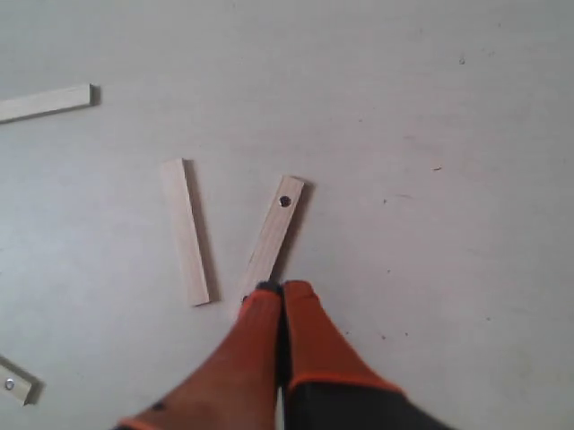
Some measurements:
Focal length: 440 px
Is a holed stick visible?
Yes.
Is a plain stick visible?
Yes.
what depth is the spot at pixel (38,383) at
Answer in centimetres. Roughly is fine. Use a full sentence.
The distance from the camera to the spot at pixel (38,383) comes out to 34 centimeters.
